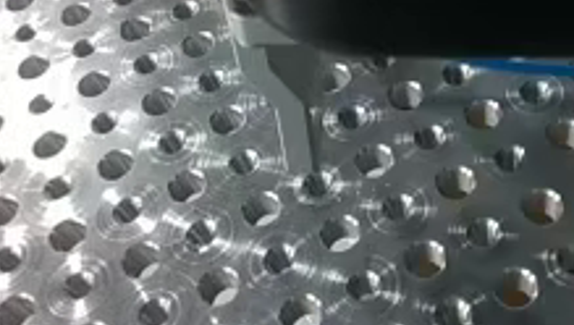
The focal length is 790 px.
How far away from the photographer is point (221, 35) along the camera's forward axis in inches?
8.62

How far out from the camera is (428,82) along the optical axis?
0.195 metres

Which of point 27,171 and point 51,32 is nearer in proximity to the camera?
point 27,171

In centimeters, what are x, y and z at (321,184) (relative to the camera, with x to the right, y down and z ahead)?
(0.8, 0.5, 18.6)

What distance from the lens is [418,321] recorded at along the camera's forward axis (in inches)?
6.38

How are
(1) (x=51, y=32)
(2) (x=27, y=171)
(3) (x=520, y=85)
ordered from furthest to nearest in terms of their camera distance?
(1) (x=51, y=32) → (2) (x=27, y=171) → (3) (x=520, y=85)

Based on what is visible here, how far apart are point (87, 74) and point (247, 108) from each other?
0.156ft

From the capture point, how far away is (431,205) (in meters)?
0.175

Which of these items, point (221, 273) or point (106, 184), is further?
point (106, 184)

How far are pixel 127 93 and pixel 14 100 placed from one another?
0.101 feet

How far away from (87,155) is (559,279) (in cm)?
11.7

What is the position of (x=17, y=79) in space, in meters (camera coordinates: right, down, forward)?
(-0.072, -0.023, 0.226)

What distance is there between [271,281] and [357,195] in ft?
0.089

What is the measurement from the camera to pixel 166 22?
0.226 m

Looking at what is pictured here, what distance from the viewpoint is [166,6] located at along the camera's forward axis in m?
0.229

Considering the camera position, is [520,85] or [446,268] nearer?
[446,268]

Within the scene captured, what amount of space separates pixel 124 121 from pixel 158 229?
1.36 inches

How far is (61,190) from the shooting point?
202 millimetres

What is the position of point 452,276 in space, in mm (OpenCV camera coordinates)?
(35, 24, 165)

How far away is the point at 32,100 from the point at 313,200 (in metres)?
0.085

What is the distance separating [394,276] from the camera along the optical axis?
16.9cm

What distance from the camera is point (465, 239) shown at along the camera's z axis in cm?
16.9

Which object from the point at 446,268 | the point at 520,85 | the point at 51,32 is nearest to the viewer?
the point at 446,268
